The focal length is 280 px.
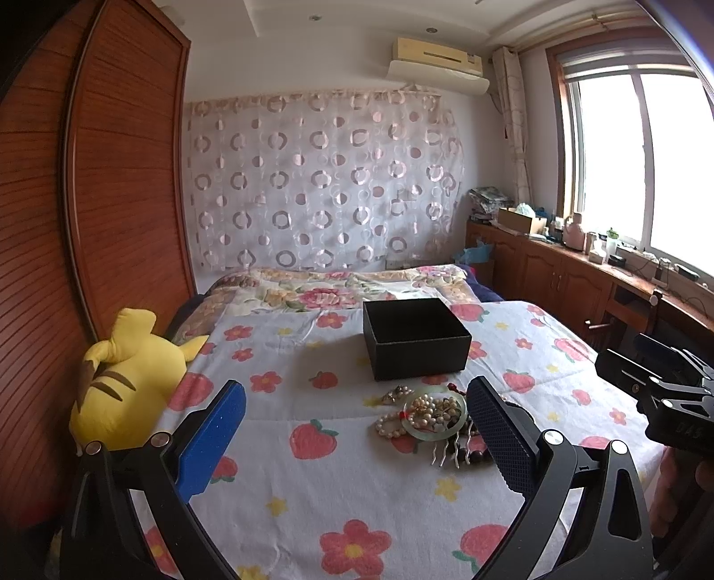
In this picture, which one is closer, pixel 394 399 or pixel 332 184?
pixel 394 399

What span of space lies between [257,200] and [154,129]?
1.231 meters

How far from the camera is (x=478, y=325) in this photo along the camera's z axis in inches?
18.26

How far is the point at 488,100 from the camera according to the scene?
1788 mm

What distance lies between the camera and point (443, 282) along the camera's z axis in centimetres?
138.7

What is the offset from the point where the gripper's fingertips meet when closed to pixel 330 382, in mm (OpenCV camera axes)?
(-33, 66, 209)

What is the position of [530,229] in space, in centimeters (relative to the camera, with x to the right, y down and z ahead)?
(118.1, -50.5, 153.9)

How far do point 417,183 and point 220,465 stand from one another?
88.41 inches

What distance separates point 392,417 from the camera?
11.11 inches

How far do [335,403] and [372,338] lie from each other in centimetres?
9.3

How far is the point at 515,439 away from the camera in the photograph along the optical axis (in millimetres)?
66

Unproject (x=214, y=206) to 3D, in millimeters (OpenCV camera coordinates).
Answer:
(-1126, -776, 1883)

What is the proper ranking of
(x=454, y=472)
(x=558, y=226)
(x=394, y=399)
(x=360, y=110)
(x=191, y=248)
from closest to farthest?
(x=454, y=472)
(x=394, y=399)
(x=558, y=226)
(x=360, y=110)
(x=191, y=248)

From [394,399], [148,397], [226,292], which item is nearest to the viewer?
[394,399]

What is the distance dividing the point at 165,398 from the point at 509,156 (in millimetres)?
2705

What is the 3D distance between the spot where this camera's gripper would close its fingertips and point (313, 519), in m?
0.152

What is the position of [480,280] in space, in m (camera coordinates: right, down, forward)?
(0.940, -0.176, 1.920)

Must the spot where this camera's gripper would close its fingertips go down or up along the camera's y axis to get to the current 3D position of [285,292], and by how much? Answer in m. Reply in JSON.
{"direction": "up", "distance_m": 0.088}

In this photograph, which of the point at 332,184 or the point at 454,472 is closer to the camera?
the point at 454,472

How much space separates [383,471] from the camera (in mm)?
219

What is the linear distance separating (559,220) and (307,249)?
1.968 m

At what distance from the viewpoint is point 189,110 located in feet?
4.903

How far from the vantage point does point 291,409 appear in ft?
0.963

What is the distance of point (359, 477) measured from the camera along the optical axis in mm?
214

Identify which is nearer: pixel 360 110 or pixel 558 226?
pixel 558 226

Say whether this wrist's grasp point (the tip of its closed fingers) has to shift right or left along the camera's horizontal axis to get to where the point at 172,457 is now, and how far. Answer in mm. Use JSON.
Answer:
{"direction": "left", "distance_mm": 54}

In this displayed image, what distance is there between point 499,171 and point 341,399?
258.6 centimetres
